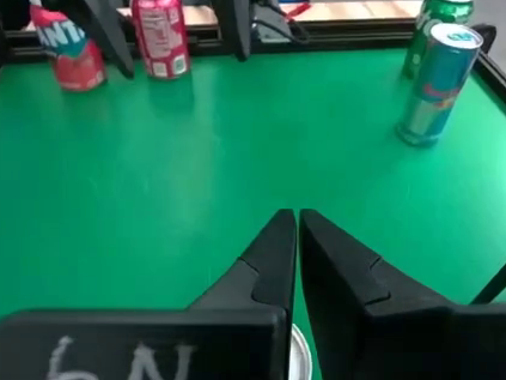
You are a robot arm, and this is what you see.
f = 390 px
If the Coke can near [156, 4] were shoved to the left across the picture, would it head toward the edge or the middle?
the edge
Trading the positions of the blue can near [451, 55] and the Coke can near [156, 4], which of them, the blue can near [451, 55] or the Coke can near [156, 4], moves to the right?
the Coke can
